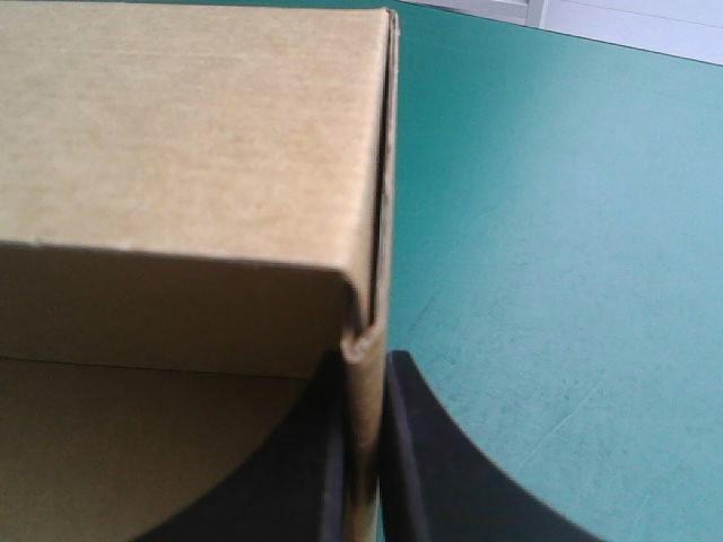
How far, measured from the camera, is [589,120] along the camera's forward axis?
395 millimetres

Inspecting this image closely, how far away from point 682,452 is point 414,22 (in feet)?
1.25

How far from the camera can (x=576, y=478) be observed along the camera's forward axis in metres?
0.23

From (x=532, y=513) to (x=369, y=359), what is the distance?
0.03 metres

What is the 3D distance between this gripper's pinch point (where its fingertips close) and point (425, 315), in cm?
16.8

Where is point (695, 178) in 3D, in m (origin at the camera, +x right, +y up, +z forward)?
(0.208, 0.041, 0.349)

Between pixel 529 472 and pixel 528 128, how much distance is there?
0.24 metres

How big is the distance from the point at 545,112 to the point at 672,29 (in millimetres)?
162

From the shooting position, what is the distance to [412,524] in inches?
2.45

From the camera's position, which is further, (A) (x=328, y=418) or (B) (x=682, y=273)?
(B) (x=682, y=273)

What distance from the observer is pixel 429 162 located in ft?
1.20

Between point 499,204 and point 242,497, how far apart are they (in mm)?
294

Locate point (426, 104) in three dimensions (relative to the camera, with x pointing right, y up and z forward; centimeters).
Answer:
(4.8, 10.2, 40.6)

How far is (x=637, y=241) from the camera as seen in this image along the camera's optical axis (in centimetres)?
31.5

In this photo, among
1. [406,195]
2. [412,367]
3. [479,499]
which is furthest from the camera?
[406,195]

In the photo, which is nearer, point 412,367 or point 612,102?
point 412,367

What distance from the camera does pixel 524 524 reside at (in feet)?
0.21

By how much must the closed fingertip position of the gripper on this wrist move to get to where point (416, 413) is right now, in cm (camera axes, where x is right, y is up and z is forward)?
(0.8, 0.4, -3.1)

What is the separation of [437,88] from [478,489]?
379mm

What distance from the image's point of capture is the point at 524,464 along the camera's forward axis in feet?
0.78

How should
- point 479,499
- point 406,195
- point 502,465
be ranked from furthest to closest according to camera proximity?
point 406,195 > point 502,465 > point 479,499

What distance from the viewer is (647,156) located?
1.203ft

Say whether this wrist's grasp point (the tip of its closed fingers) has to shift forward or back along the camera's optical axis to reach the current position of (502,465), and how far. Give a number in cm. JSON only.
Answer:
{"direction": "forward", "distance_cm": 11.8}

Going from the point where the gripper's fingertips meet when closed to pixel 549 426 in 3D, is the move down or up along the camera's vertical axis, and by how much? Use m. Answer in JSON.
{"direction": "down", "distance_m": 0.048}

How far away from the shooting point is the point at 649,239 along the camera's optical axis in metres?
0.32

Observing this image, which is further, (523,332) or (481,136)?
(481,136)

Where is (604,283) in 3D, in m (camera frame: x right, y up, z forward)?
(0.129, -0.021, 0.296)
